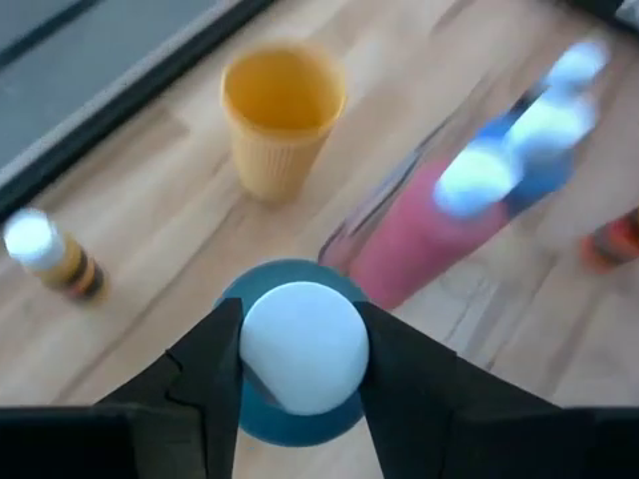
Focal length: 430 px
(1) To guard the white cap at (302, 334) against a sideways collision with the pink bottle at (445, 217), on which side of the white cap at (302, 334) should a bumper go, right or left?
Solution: right
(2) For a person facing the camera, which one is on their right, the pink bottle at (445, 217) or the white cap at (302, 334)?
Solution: the white cap
